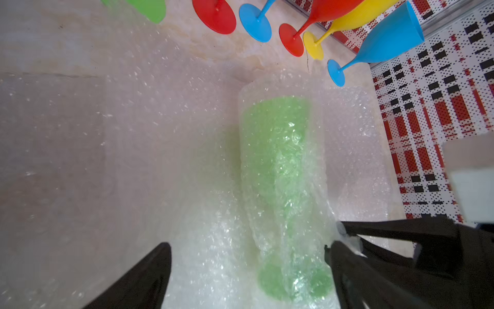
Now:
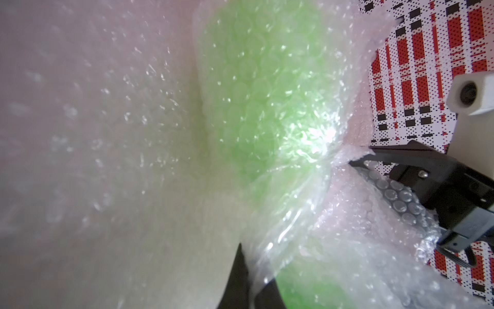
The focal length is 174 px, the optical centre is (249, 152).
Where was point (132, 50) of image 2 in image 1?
[200, 135]
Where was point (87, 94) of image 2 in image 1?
[178, 157]
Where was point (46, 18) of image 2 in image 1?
[170, 126]
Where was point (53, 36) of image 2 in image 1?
[170, 133]
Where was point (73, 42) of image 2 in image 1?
[177, 135]
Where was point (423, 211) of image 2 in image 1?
hidden
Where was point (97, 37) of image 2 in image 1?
[186, 131]
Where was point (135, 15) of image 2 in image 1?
[204, 118]
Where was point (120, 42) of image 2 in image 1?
[195, 132]
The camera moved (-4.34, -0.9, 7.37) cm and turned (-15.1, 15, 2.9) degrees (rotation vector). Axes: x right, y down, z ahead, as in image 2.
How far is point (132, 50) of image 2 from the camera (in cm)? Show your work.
In image 1: (200, 135)
Lens distortion: small, but non-square pixels can throw off triangulation
Depth ~ 10.9 cm
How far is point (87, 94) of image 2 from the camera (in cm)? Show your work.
In image 1: (178, 157)
Lens distortion: small
Corrected for the turn = (178, 157) rotated by (15.1, -15, -2.9) degrees = (113, 113)
Parallax in x = 113 - 87 = 26 px
Pixels from centre = 113 - 249 = -136 px
Depth = (focal length * move right - pixels from centre * move ahead) / parallax = (174 * (-4.34) - (-136) * 7.37) / 26 = (-755.16 - (-1002.32)) / 26 = 247.16 / 26 = 9.5 cm
